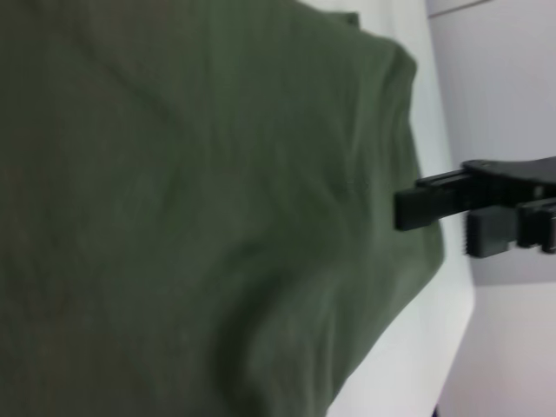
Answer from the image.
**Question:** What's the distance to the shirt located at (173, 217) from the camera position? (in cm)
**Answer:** That's 19.5 cm.

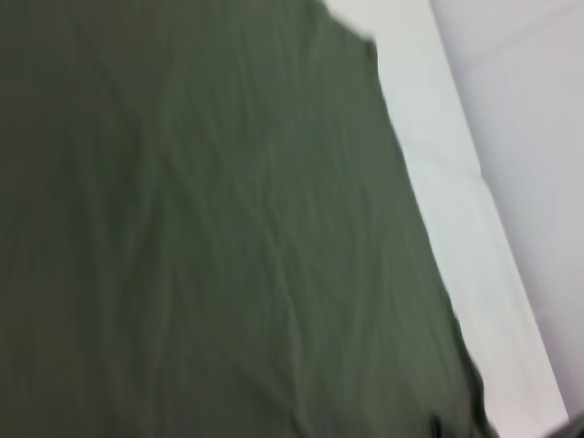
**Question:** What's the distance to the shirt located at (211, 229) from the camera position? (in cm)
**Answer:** That's 31.8 cm.

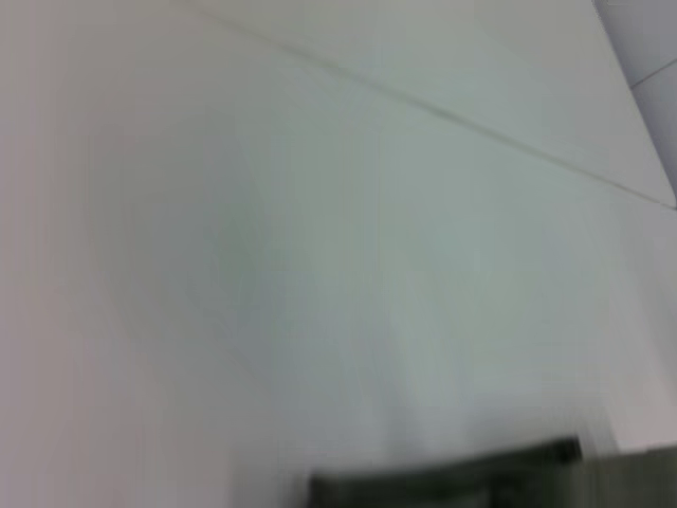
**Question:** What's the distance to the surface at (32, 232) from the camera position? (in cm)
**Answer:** That's 21.8 cm.

